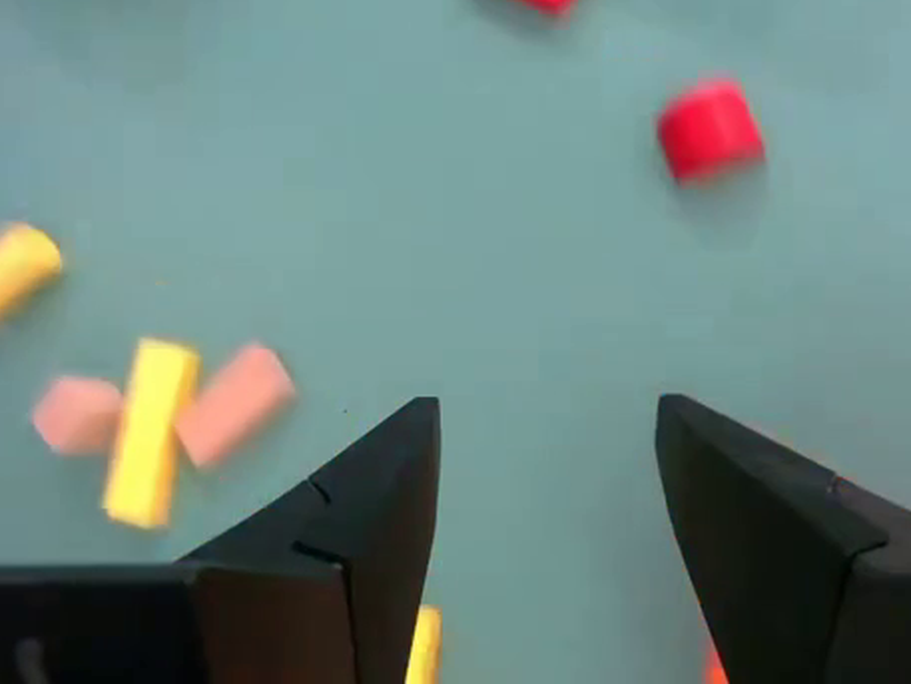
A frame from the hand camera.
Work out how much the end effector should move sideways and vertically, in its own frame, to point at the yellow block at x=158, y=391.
Move 190 millimetres left and 95 millimetres down.
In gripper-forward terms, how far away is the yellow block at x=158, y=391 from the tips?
I'd say 204 millimetres.
